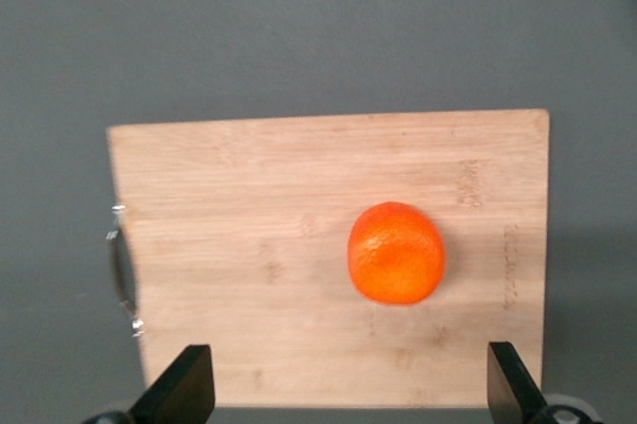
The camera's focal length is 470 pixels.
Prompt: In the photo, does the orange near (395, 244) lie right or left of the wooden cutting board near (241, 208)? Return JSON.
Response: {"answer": "right"}

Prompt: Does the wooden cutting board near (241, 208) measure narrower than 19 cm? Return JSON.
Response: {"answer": false}

